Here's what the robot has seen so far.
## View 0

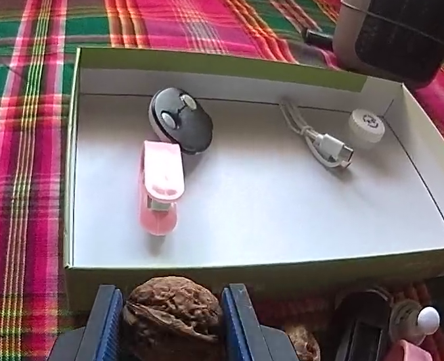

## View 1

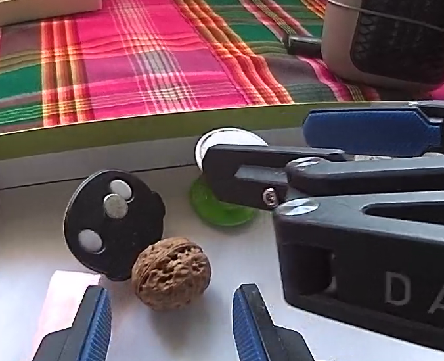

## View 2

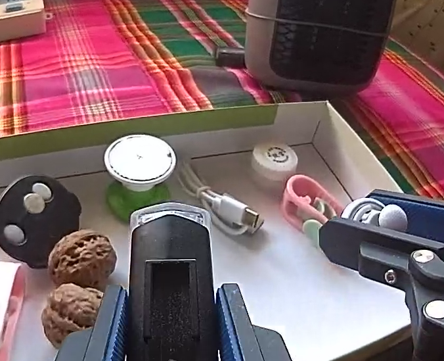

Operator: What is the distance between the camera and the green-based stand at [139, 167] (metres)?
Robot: 0.186 metres.
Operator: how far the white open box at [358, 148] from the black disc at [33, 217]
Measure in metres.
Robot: 0.181 metres.
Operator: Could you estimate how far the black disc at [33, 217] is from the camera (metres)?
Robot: 0.170 metres.
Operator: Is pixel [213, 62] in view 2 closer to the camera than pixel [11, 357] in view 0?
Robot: No.
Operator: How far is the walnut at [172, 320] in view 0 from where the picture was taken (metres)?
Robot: 0.104 metres.
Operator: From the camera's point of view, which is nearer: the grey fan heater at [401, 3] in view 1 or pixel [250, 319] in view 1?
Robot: Pixel [250, 319] in view 1.
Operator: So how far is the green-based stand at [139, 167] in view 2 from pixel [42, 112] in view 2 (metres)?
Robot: 0.118 metres.
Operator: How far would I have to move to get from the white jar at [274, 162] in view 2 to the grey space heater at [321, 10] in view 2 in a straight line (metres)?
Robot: 0.131 metres.
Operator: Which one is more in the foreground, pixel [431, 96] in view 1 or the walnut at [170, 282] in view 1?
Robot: The walnut at [170, 282] in view 1.
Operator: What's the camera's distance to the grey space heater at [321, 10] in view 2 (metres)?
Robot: 0.272 metres.
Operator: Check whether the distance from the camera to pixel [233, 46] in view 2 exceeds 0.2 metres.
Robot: Yes.
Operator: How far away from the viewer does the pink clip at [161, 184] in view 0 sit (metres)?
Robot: 0.175 metres.
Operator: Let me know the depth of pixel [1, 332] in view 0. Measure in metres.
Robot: 0.136 metres.
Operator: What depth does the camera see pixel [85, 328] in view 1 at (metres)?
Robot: 0.092 metres.
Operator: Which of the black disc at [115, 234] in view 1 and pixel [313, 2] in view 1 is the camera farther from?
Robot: Pixel [313, 2] in view 1.
